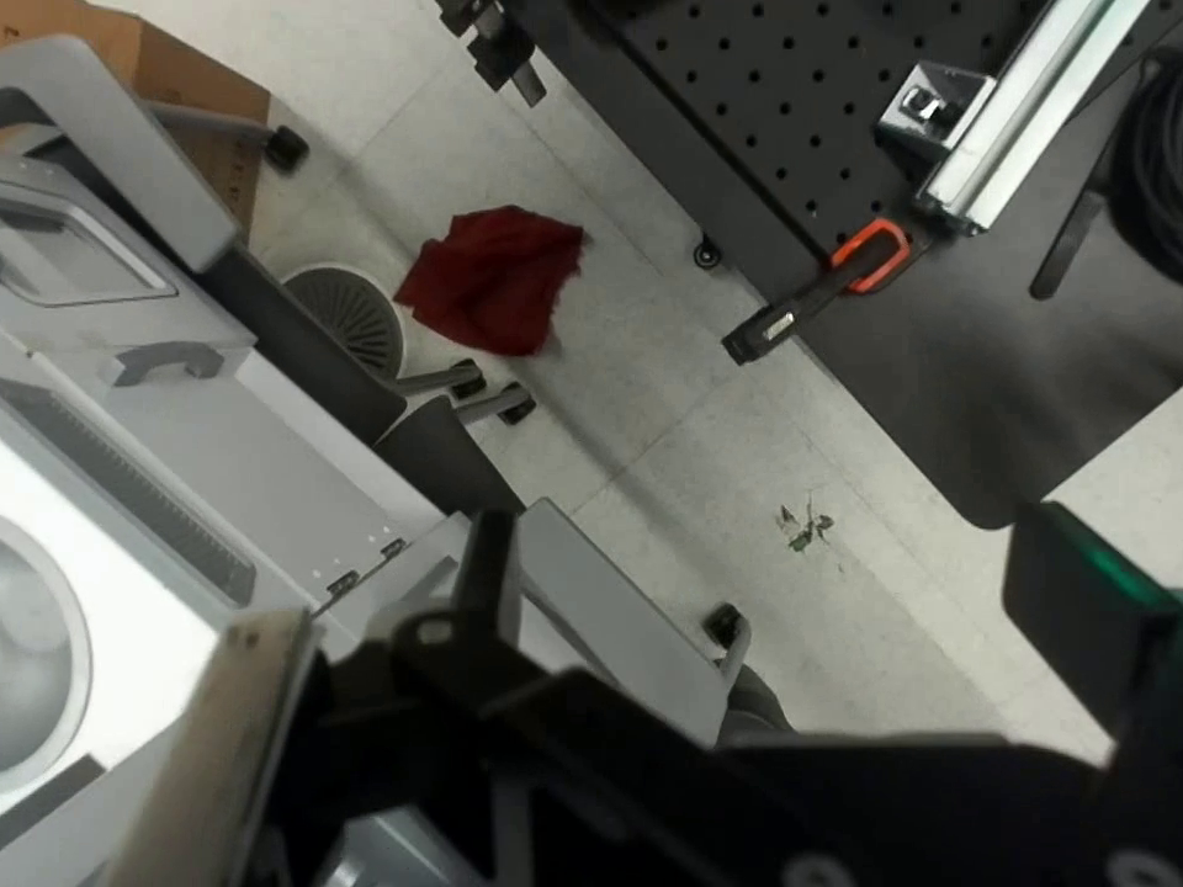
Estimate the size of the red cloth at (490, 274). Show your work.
Actual span ≈ 21.6 cm
Edge pixels: (459, 343), (520, 209)
Apparent span = √((520 − 459)² + (343 − 209)²) = 147 px
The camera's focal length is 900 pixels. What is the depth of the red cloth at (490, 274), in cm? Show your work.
Depth = focal length × actual span ÷ apparent span = 900 × 21.6 ÷ 147 = 132.2 cm
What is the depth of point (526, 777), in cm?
9.1
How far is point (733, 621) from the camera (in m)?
1.335
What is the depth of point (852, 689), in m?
1.348
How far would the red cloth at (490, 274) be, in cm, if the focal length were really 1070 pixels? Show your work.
Depth = focal length × actual span ÷ apparent span = 1070 × 21.6 ÷ 147 = 157.2 cm
